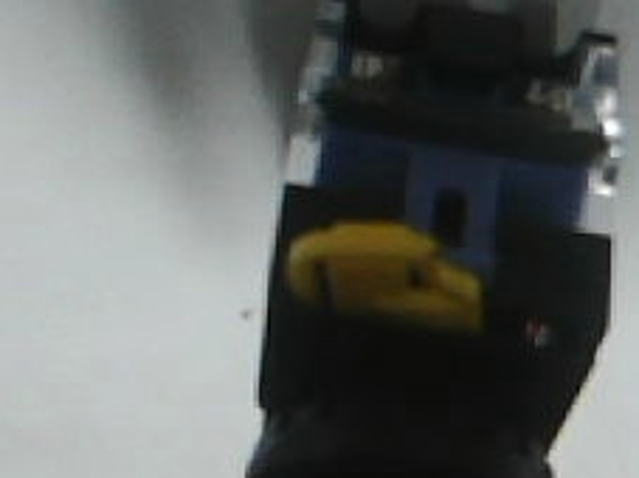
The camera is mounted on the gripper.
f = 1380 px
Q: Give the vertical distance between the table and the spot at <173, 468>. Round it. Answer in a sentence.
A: Measured up from the table, the spot at <173, 468> is at 0 centimetres.
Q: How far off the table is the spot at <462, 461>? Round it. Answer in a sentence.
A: Measured up from the table, the spot at <462, 461> is at 4 centimetres.
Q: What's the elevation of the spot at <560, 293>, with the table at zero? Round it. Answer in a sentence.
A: Measured up from the table, the spot at <560, 293> is at 3 centimetres.
